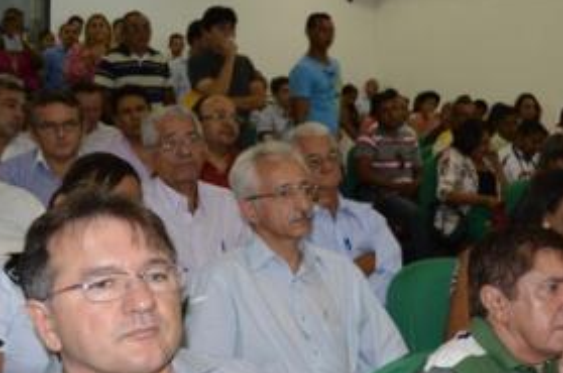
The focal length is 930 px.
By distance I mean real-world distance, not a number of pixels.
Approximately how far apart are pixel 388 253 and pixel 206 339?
141cm

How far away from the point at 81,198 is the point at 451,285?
180 centimetres

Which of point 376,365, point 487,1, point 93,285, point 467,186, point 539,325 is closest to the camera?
point 93,285

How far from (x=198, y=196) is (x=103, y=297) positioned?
242 centimetres

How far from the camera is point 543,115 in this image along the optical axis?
11864 millimetres

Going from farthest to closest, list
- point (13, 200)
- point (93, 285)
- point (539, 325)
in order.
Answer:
1. point (13, 200)
2. point (539, 325)
3. point (93, 285)

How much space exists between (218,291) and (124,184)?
459 mm

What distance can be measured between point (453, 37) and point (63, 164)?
980cm

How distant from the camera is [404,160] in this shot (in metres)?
6.71

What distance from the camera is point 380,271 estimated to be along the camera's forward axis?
148 inches

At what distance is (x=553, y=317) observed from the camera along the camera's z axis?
193 cm

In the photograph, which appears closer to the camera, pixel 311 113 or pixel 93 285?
pixel 93 285

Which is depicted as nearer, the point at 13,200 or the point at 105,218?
the point at 105,218

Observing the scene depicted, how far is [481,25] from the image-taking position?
41.8 feet

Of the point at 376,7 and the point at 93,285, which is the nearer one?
the point at 93,285

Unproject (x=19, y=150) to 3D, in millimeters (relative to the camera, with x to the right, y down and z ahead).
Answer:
(-1302, -176, 4934)

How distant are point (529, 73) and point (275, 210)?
32.3 feet

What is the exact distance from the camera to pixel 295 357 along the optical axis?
8.65 feet

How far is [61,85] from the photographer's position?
884 centimetres

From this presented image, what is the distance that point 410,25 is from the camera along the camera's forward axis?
13949 mm

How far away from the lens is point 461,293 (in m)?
2.85

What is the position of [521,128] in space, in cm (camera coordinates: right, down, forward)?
(205, -51, 786)

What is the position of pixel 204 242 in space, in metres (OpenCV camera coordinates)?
(-0.30, 0.23, 3.81)
